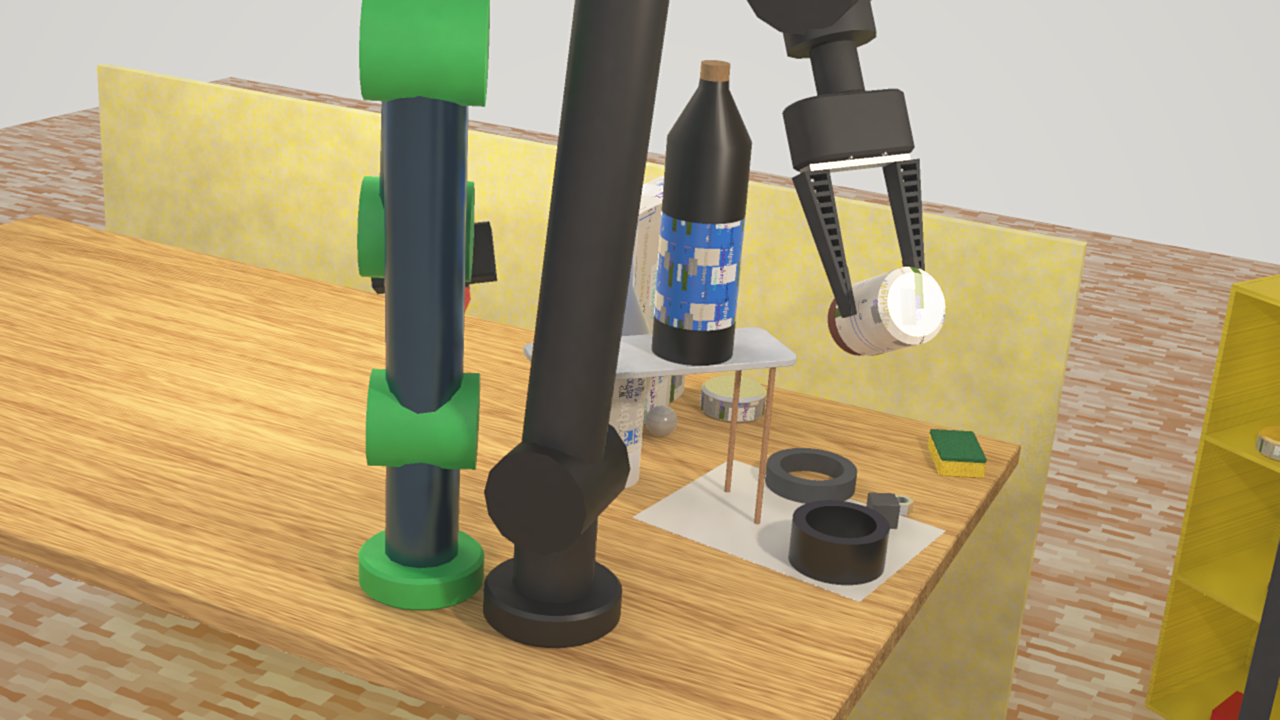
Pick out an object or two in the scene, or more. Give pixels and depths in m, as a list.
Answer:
- can (722,399): 2.056 m
- sponge (957,453): 1.958 m

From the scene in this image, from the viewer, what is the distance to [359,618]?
5.107ft

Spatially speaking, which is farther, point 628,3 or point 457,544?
point 457,544

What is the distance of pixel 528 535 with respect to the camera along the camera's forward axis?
4.924ft

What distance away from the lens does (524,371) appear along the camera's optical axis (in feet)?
7.18

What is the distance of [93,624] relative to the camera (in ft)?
9.96

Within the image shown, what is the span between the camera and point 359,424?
1.99 metres

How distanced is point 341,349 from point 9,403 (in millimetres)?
442

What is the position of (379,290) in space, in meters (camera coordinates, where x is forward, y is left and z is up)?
(1.680, 0.272, 0.072)

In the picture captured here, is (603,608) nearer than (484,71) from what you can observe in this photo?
No

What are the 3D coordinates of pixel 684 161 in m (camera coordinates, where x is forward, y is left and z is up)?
(1.623, -0.045, 0.200)

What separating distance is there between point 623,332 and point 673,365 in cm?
12.3

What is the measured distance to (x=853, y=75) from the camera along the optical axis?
136.1 cm

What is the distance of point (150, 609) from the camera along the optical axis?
3101 millimetres

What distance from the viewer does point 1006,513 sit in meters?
2.28

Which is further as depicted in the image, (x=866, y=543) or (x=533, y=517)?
(x=866, y=543)

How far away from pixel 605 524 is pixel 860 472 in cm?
35.4

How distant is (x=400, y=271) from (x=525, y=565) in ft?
1.01
